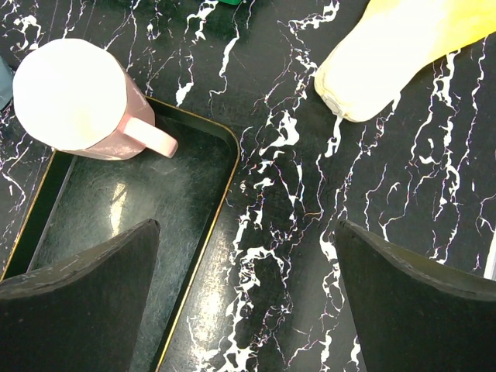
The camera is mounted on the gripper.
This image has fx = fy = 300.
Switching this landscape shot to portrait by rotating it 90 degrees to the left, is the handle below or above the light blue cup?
Above.
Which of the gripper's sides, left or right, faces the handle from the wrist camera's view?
Left.
